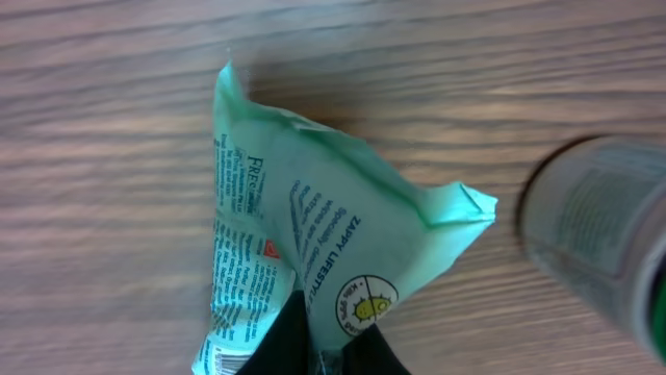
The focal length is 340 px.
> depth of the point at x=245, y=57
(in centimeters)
The camera is separated from the point at x=245, y=57 by 12.2 centimeters.
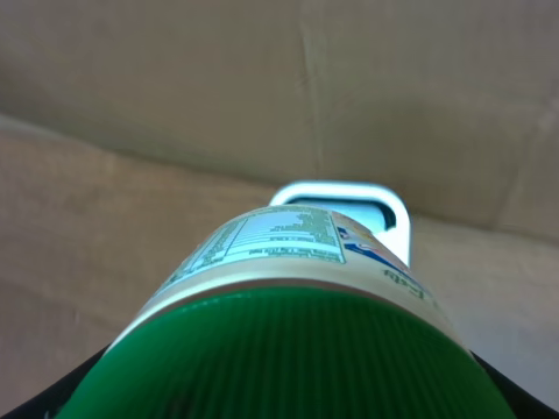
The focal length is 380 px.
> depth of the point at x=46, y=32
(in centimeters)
The camera is separated from the point at x=46, y=32 by 33.6 centimeters.
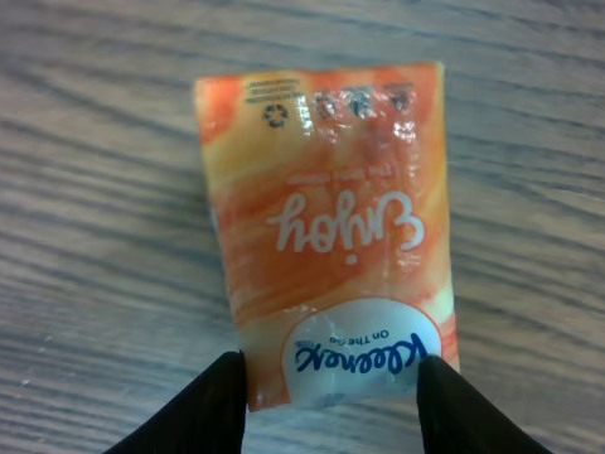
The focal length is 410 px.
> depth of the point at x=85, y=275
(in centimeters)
The camera is separated from the point at x=85, y=275 by 11.7 centimeters.
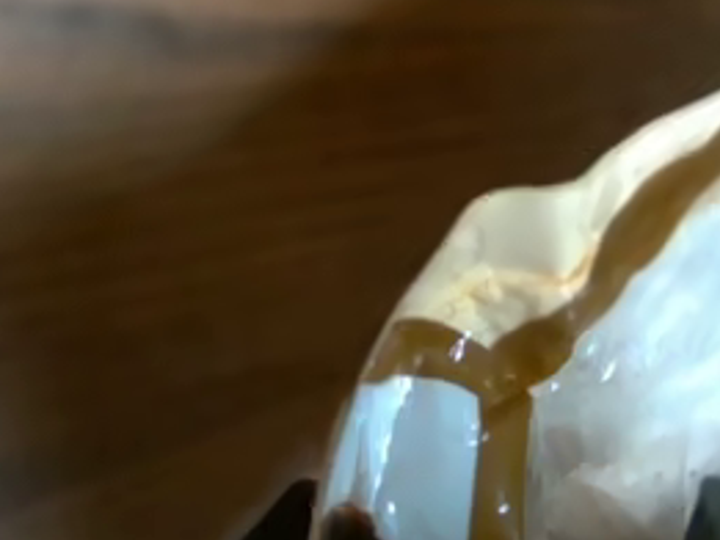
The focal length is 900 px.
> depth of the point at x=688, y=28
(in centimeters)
The camera is separated from the point at x=688, y=28 by 21.6 centimeters.
